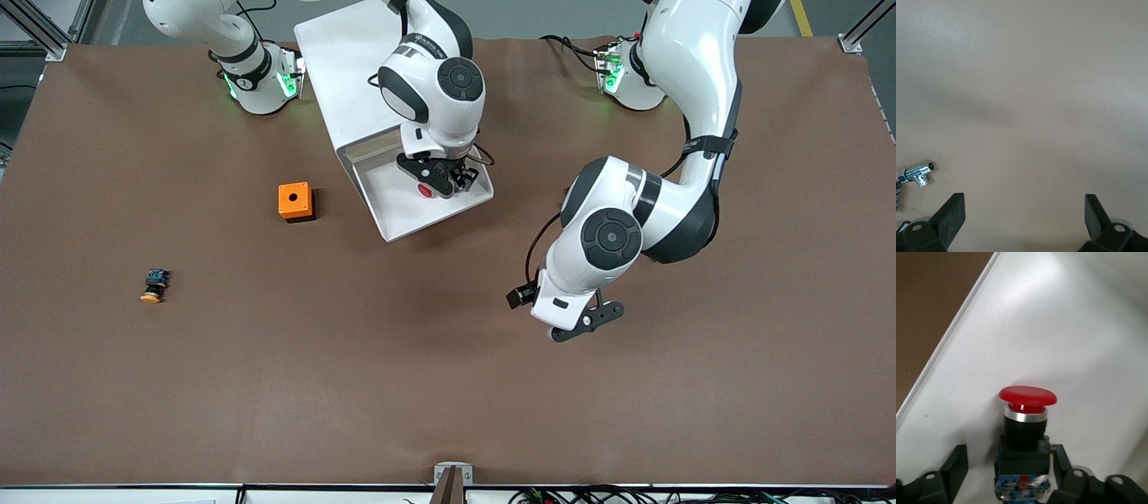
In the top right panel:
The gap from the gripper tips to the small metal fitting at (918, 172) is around 276 millimetres.
